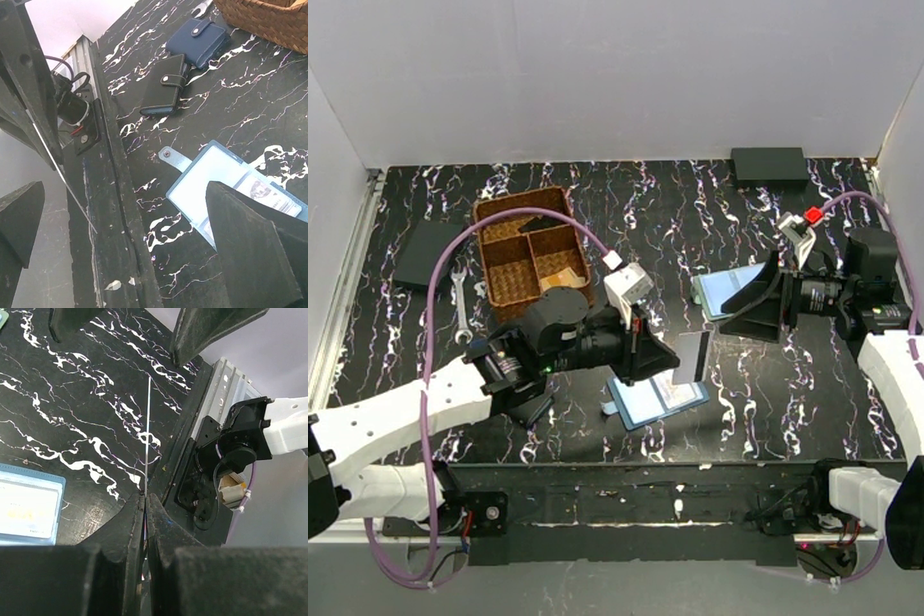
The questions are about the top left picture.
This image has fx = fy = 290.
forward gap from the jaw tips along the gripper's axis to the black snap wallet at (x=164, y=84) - 322 mm
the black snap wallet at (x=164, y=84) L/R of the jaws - right
